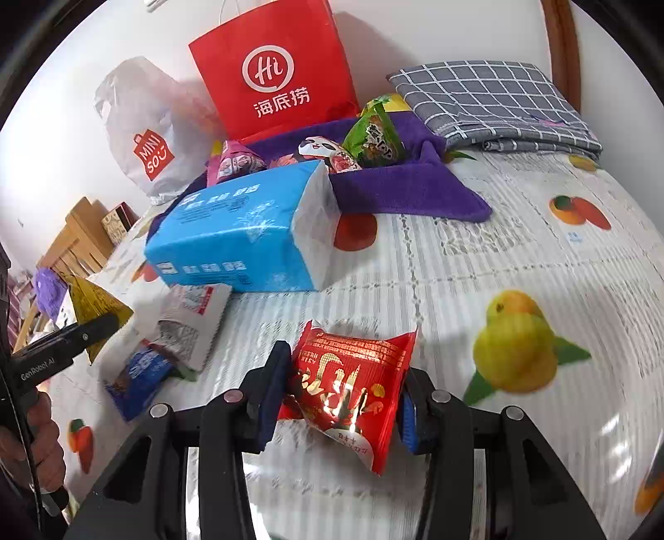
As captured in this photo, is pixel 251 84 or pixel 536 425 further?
pixel 251 84

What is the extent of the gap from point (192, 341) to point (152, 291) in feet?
0.432

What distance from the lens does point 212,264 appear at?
0.167m

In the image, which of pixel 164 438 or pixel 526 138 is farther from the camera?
pixel 526 138

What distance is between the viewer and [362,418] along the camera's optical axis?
0.076 m

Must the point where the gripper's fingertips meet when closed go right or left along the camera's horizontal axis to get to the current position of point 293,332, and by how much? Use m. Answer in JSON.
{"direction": "left", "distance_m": 0.028}

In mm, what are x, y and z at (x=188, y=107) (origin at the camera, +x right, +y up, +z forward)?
(-273, 320, 323)

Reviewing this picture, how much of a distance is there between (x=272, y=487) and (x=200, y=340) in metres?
0.109

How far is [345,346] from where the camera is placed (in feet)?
0.310

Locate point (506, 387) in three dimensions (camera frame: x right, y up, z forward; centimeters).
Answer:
(8.2, -5.1, 9.7)

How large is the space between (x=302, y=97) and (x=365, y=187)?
0.252 m

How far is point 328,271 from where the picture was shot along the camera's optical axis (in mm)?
179

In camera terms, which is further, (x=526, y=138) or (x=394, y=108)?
(x=394, y=108)

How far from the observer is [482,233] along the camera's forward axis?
166 mm

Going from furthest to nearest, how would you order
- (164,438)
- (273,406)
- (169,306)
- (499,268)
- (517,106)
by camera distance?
(517,106), (169,306), (499,268), (273,406), (164,438)

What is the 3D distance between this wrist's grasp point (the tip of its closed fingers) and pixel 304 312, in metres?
0.043

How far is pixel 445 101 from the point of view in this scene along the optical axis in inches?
10.75

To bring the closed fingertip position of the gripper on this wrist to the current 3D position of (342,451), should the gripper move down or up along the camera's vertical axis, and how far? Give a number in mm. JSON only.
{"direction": "down", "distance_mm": 40}

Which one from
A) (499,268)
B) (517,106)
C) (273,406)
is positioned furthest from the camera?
(517,106)

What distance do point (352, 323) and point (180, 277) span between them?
0.151m

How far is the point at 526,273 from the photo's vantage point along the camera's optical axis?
134mm

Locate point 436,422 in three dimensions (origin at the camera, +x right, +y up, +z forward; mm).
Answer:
(30, -42, 65)

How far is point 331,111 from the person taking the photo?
33.4cm

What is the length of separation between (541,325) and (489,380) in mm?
48

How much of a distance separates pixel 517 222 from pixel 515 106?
29.0cm

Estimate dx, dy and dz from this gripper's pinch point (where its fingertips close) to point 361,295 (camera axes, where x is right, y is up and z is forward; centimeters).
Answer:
(1.3, 2.9, 2.9)

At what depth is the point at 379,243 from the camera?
0.185m
